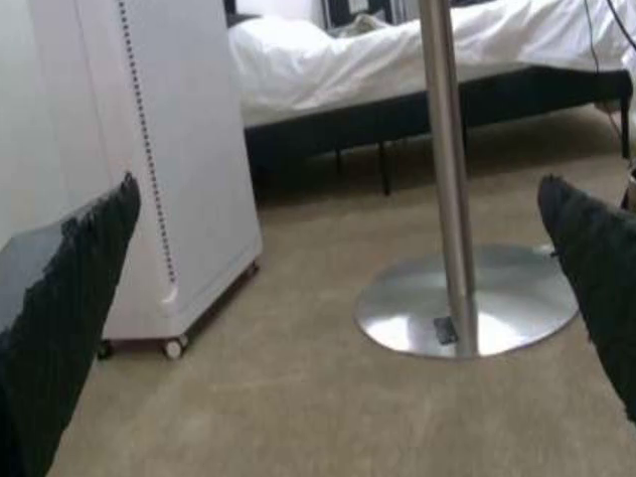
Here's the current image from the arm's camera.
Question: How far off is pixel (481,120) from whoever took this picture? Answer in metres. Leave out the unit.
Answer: 2.034

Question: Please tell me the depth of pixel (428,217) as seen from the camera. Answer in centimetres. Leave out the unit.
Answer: 185.9

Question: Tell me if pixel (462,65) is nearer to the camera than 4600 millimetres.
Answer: Yes.

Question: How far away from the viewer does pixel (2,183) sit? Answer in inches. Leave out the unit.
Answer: 57.6

